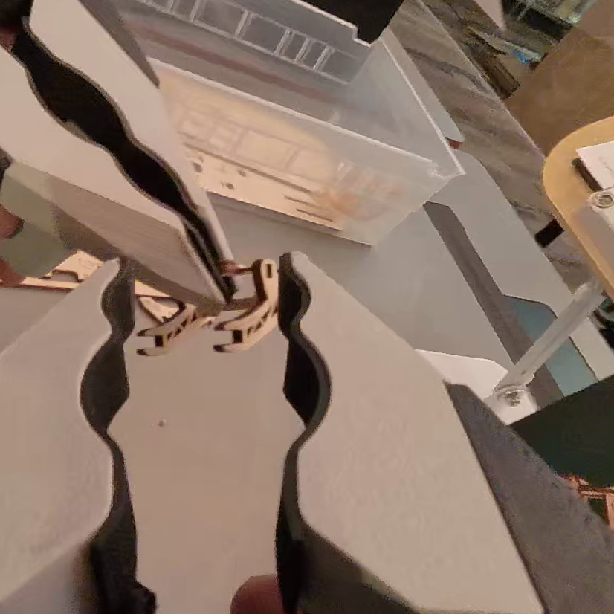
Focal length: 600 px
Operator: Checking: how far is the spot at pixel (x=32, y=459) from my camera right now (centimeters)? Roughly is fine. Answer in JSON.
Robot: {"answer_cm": 7}
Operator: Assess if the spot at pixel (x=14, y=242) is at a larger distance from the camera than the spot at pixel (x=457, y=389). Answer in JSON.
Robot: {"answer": true}
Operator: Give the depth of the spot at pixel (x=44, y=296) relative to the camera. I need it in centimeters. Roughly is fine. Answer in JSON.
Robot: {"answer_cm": 33}
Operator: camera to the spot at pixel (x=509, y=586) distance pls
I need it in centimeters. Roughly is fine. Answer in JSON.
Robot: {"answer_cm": 7}
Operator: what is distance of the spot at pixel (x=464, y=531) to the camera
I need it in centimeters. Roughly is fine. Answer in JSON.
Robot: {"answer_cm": 7}
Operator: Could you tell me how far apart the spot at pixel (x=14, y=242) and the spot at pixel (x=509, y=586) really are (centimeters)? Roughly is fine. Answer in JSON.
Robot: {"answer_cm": 16}
